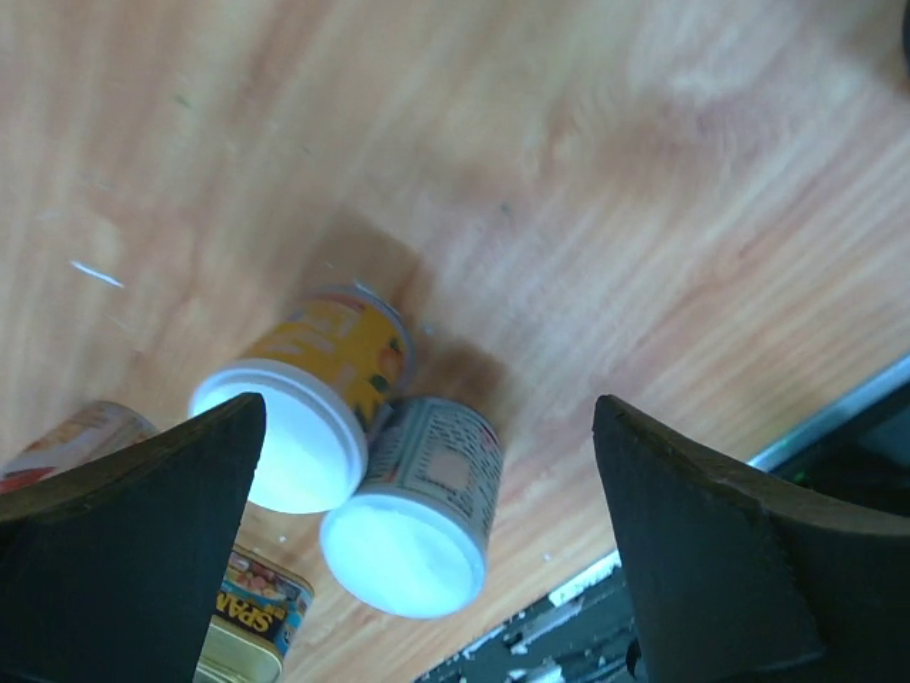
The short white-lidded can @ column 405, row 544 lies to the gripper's left.
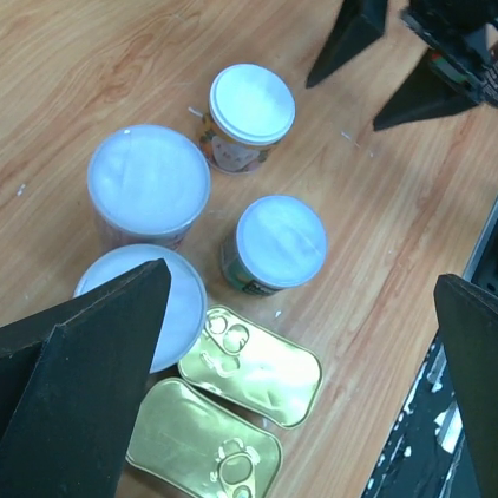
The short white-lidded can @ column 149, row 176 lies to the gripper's left.
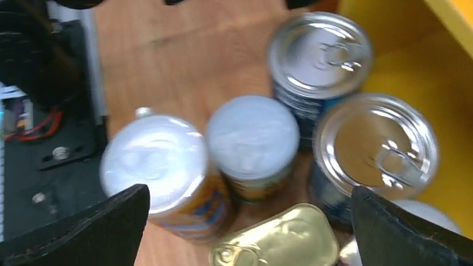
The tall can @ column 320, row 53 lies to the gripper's right.
